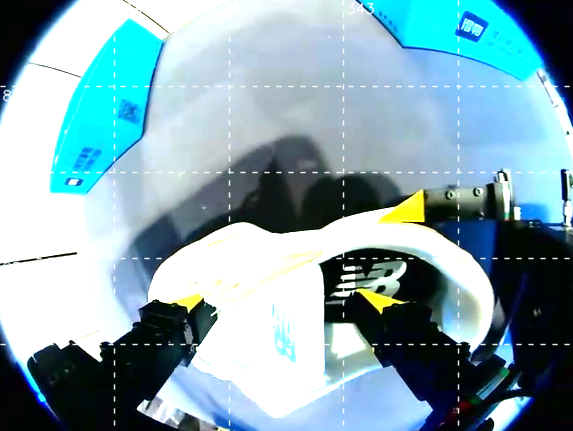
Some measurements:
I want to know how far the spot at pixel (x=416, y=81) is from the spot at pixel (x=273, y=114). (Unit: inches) I'd say 6.7 inches.
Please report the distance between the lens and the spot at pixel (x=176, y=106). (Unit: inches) Estimated at 8.6 inches.
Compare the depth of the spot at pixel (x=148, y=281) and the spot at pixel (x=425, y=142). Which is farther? That's the spot at pixel (x=148, y=281).
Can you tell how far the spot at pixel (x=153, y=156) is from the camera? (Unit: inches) Looks like 9.0 inches.
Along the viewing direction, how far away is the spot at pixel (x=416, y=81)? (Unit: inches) Close to 5.5 inches.
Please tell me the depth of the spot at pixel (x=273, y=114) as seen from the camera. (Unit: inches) Its depth is about 7.1 inches.
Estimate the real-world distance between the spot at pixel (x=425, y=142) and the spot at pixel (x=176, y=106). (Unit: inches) Just about 12.6 inches.
